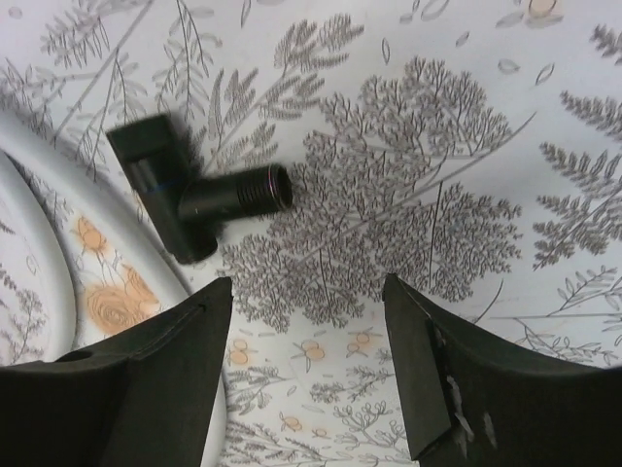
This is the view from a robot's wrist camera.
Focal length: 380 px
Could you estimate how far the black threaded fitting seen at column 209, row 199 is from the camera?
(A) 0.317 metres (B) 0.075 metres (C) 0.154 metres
C
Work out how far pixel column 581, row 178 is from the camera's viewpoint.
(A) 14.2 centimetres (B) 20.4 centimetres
A
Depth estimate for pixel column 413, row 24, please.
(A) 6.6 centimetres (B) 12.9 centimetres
B
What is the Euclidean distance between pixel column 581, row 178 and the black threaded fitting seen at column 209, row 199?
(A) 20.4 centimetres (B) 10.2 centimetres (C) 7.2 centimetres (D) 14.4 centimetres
D
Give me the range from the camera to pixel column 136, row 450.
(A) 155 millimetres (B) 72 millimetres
B
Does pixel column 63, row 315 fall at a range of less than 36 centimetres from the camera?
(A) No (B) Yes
B
